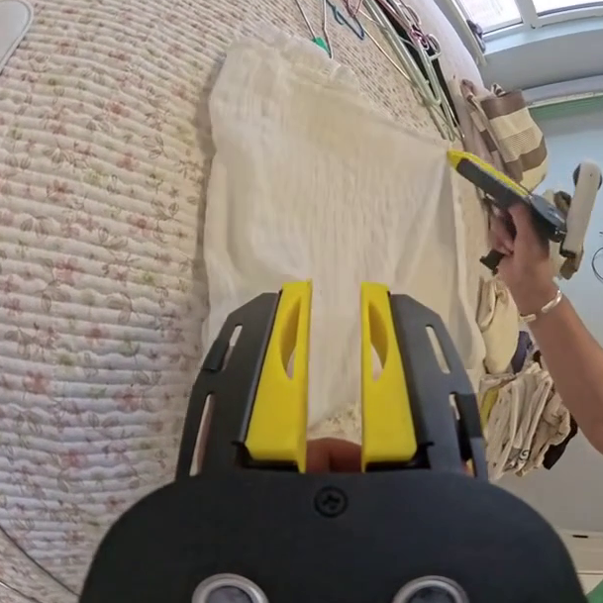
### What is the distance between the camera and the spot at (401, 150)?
36.2 cm

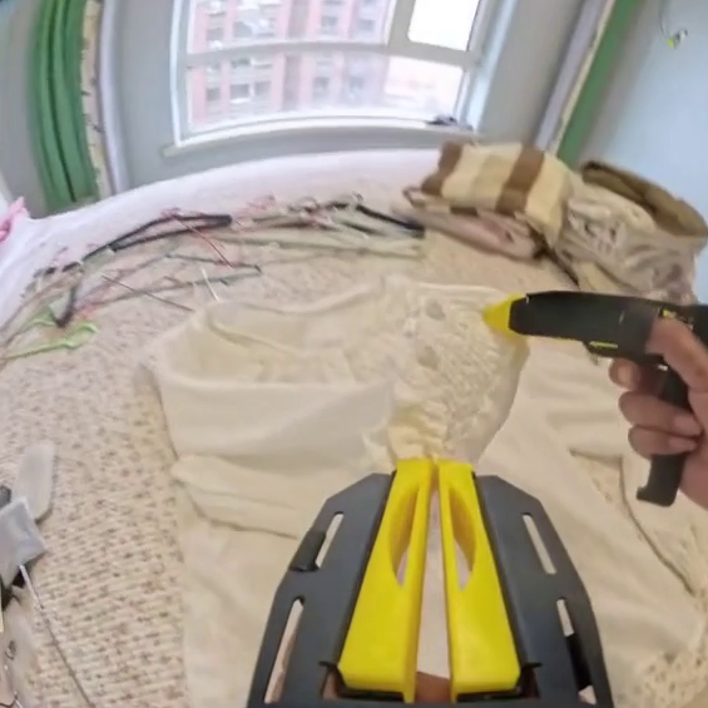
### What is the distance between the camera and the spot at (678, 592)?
24.1 cm

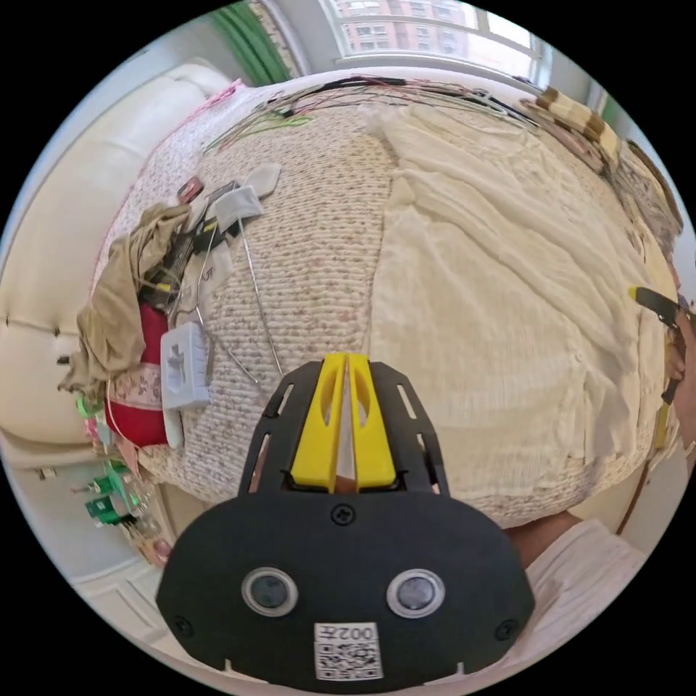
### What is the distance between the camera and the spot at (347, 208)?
27.4 cm

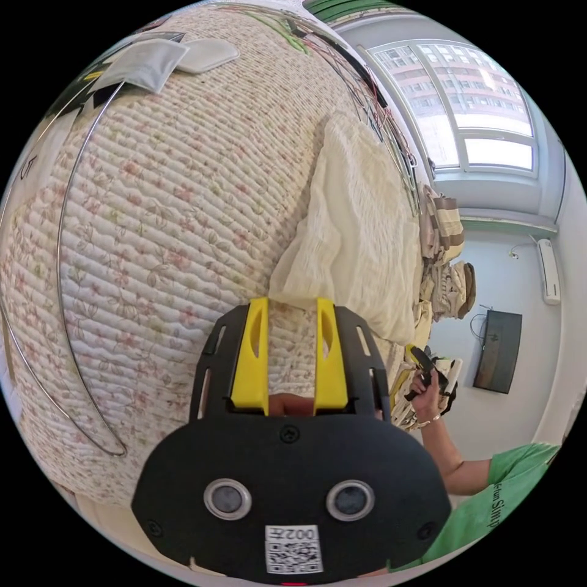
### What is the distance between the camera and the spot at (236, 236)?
14.1 cm

